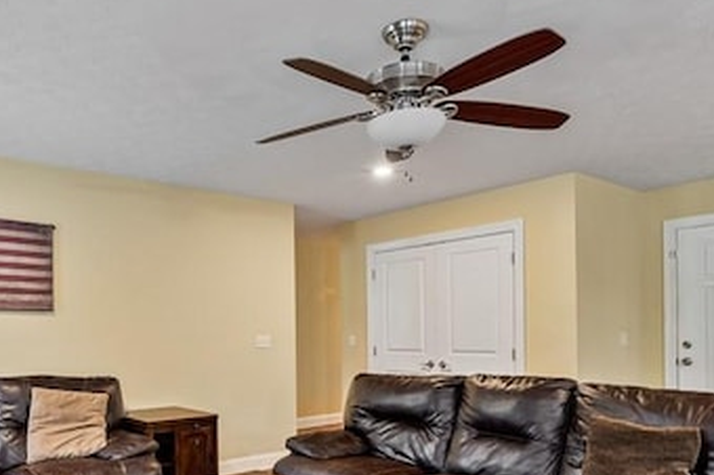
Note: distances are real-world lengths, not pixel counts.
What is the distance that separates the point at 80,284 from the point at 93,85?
6.33 feet

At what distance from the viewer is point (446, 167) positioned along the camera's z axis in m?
4.84

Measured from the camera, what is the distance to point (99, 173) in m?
4.53

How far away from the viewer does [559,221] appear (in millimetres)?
5206

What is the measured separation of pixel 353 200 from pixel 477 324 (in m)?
1.58

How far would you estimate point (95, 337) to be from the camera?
4369 mm

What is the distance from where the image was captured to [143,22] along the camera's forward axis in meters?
2.41

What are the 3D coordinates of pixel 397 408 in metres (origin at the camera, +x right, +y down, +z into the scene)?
(0.23, 1.04, 3.73)

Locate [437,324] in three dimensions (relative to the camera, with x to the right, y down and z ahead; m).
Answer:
(0.73, 0.85, 6.00)

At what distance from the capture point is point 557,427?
124 inches

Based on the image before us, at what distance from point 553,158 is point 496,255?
1.13 meters

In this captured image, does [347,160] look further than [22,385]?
Yes

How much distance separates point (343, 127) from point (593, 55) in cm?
136

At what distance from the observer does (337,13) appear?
7.99ft

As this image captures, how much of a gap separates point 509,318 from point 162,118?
338 centimetres

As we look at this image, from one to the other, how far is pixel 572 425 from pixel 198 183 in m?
3.26

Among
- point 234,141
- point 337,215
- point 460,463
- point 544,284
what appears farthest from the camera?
point 337,215

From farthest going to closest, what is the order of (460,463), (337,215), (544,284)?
1. (337,215)
2. (544,284)
3. (460,463)

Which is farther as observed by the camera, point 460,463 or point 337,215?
point 337,215

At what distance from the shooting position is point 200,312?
5.05 m

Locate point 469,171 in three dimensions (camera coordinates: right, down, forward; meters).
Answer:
(0.81, -0.47, 4.99)

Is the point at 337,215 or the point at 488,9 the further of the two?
the point at 337,215

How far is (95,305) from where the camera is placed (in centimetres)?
441
